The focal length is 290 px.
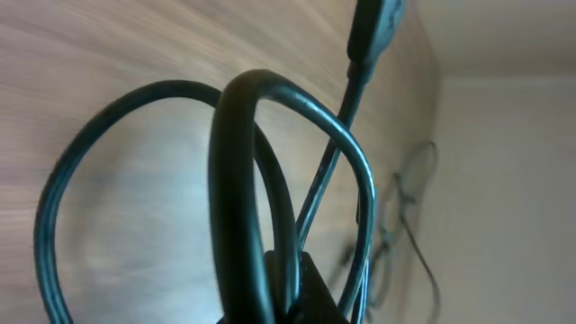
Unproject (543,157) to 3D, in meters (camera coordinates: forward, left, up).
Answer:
(0.668, -0.589, 0.012)

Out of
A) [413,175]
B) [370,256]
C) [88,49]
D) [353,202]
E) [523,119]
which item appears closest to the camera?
[88,49]

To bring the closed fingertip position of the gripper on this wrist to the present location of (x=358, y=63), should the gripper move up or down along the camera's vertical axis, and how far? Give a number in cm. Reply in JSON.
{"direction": "up", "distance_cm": 7.0}

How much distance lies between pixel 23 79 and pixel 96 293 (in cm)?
10.1

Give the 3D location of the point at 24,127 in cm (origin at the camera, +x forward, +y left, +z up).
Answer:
(11.2, 10.2, 1.4)

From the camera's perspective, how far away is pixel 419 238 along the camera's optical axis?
0.800m

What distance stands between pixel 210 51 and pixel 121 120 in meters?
0.067

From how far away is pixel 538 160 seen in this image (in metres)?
0.673

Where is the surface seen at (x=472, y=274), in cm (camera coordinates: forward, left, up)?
(72.9, -46.5, -28.0)

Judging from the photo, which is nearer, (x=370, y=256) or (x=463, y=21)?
(x=370, y=256)

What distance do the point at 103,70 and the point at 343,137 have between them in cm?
11.2

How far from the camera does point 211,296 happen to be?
0.203 metres

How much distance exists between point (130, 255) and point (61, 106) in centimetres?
7.9

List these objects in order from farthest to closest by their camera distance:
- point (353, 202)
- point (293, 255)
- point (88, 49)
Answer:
point (353, 202) → point (88, 49) → point (293, 255)

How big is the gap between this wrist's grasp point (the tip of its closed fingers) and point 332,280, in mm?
299

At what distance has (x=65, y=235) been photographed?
127 millimetres

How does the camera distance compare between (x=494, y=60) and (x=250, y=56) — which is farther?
(x=494, y=60)

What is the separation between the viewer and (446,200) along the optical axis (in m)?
0.780

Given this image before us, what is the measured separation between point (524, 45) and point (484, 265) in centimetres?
50.6

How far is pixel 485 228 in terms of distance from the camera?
0.722 meters

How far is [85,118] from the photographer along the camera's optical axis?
12.7 cm

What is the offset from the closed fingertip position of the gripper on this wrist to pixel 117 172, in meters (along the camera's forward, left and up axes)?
(0.046, 0.082, 0.029)

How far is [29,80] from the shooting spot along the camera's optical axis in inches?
4.37

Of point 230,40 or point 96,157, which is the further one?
point 230,40

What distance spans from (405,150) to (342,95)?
0.984 feet

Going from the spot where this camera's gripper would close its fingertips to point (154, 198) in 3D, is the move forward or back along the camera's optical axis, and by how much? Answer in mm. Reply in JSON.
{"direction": "forward", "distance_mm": 64}

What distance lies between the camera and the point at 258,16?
20.4 cm
